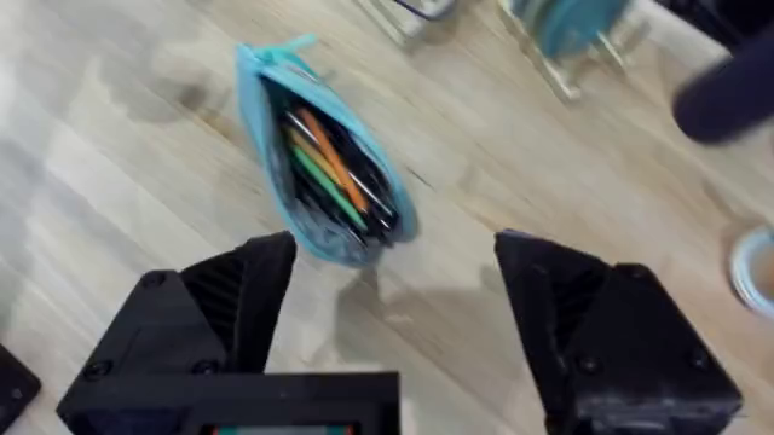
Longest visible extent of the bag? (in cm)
22.2
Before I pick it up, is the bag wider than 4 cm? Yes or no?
yes
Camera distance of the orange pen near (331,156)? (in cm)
40.4
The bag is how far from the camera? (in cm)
36.4
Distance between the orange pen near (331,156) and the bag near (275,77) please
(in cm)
8.3
